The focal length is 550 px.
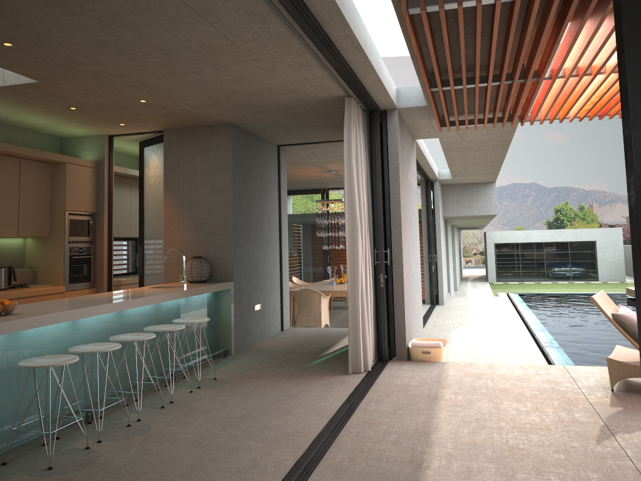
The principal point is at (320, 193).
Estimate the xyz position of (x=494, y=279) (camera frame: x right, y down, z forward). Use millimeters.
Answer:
(9534, 4679, 30252)

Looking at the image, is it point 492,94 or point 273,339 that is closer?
point 492,94

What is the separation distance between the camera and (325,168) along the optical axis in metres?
11.9

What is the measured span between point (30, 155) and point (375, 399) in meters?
4.84

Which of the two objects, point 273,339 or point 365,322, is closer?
point 365,322

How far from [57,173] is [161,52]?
347 centimetres

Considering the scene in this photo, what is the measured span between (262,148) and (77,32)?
4318mm

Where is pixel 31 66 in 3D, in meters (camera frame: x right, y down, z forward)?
(-2.50, -1.11, 4.79)

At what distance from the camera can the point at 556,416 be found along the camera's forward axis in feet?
14.0

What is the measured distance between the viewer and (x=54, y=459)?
360 centimetres

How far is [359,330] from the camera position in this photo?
5.79 meters

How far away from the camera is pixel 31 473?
3.39 meters

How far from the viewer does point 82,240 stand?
737 cm

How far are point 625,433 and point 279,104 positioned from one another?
4477mm

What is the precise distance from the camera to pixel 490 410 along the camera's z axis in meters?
4.45

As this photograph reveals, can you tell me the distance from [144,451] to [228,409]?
99 cm

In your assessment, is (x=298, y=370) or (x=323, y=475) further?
(x=298, y=370)

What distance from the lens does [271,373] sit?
19.2 ft

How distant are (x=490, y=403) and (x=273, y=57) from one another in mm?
3453

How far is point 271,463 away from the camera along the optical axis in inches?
135

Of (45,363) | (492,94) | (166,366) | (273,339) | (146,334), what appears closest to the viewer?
(45,363)

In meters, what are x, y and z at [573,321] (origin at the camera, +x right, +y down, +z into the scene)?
(5.03, 2.54, 11.02)

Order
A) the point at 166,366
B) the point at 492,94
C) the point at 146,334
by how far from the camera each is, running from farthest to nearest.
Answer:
1. the point at 492,94
2. the point at 166,366
3. the point at 146,334
